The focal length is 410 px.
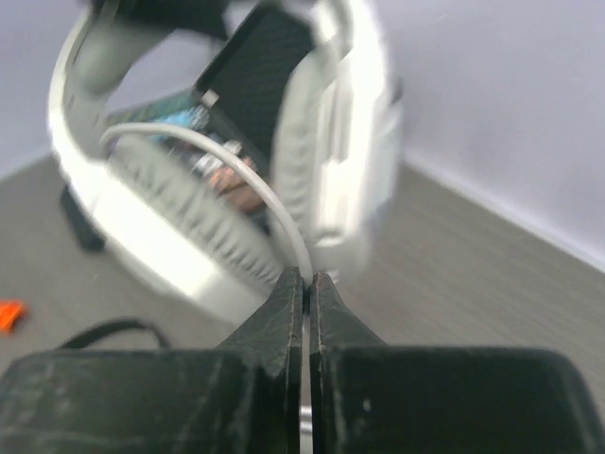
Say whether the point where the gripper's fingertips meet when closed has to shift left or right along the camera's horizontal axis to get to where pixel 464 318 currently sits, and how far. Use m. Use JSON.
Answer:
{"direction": "right", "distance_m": 0.205}

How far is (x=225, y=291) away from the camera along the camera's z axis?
0.595 feet

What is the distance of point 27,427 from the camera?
31 mm

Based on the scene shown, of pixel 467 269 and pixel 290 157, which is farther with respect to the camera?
pixel 467 269

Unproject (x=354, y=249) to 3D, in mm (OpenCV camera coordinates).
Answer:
(23, 10, 179)

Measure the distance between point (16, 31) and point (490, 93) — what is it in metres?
0.716

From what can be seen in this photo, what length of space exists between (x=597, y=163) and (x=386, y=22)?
1.197ft

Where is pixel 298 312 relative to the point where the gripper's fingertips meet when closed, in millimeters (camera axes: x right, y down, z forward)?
(-3, 2, -47)

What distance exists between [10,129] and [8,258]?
0.897ft

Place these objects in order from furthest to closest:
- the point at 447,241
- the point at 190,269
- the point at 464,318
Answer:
the point at 447,241
the point at 464,318
the point at 190,269

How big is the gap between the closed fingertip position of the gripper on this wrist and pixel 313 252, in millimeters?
30

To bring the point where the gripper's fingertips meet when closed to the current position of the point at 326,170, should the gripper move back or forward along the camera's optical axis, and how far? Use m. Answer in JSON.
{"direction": "forward", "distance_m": 0.023}

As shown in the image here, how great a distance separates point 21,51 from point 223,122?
330 millimetres

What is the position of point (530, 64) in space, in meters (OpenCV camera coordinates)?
(0.298, -0.211, 0.522)

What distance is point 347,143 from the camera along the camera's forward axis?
0.172 m

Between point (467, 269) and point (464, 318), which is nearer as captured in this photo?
point (464, 318)

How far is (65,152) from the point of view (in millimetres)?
210

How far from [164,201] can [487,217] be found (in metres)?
0.570

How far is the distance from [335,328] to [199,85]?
72.4 centimetres

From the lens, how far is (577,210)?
1.915 ft

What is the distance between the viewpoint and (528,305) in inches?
20.75

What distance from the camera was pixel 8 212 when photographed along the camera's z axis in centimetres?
60.7

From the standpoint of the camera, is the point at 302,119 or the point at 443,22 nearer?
the point at 302,119

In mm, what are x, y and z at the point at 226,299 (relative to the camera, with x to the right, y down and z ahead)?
(-34, 32, 183)

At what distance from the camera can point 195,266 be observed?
0.177 meters

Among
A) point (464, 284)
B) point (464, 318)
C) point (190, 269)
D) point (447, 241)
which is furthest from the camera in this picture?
point (447, 241)

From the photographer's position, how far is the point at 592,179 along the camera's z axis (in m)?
0.545
